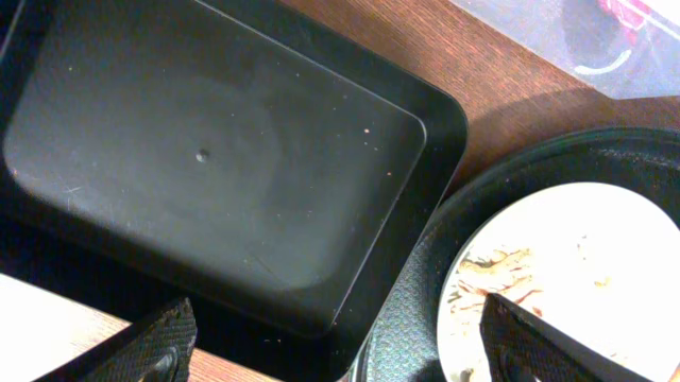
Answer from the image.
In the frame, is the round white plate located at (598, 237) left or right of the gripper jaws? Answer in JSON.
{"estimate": "right"}
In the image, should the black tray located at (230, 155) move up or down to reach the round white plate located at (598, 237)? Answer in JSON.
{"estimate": "down"}
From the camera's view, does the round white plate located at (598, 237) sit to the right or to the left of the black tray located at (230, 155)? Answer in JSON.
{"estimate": "right"}
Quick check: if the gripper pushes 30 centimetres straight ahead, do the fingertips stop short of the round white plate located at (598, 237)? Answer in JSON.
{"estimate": false}
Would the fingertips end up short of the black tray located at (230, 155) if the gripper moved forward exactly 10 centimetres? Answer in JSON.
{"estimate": true}
